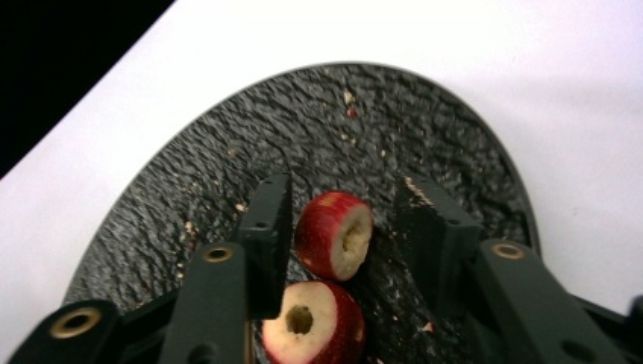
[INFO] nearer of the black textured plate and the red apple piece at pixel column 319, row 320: the red apple piece
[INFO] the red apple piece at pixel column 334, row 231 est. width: 27 mm
